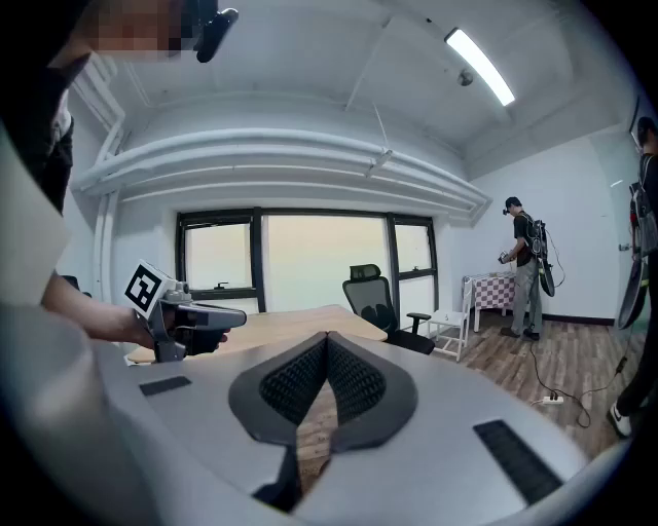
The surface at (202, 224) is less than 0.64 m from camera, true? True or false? false
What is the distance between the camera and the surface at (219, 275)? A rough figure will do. about 1.4 m
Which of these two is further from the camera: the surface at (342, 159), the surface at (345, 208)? the surface at (345, 208)
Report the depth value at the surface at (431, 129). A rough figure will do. about 1.9 m
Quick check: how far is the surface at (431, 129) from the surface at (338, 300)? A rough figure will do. about 3.1 m
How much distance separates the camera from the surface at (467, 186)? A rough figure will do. about 1.6 m
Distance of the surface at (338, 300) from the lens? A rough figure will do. about 1.7 m
